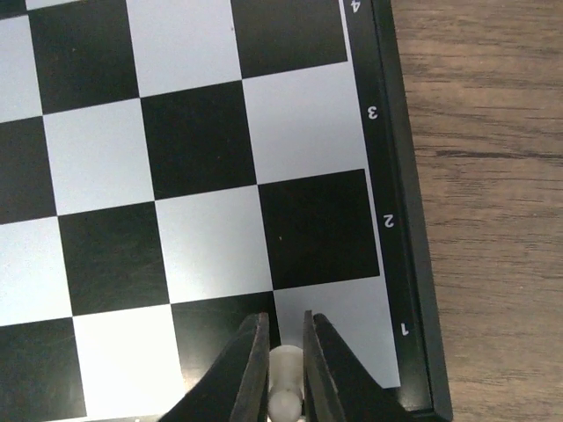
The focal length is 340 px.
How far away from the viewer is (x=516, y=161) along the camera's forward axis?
112 millimetres

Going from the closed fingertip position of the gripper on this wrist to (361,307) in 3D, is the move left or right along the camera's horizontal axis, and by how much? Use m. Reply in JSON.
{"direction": "right", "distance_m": 0.022}

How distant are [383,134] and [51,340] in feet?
0.393

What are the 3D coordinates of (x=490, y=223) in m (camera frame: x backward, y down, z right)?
(-0.113, 0.004, 0.070)

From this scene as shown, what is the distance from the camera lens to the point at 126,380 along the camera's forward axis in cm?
10.5

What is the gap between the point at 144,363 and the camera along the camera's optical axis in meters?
0.105

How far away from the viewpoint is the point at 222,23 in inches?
4.02

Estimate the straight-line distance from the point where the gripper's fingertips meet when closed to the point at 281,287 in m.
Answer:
0.014

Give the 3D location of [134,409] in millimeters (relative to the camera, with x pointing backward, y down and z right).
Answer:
(-105, 61, -45)

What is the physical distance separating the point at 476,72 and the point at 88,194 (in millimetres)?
131

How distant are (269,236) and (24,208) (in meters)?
0.078

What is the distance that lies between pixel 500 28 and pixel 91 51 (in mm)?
132

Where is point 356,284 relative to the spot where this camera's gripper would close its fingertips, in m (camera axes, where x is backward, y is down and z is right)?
(-0.005, -0.013, 0.021)

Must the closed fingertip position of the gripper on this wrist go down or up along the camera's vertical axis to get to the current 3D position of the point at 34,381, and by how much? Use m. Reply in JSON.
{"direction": "down", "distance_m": 0.019}

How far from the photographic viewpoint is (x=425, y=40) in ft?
0.374

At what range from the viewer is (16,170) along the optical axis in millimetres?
107

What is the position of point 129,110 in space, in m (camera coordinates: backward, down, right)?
(-0.104, -0.031, -0.046)

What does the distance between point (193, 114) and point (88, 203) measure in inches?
1.67

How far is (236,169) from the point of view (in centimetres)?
10.2

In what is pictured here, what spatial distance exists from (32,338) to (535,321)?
0.534 feet

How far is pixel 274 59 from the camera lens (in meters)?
0.101

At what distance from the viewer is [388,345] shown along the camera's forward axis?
0.327 feet
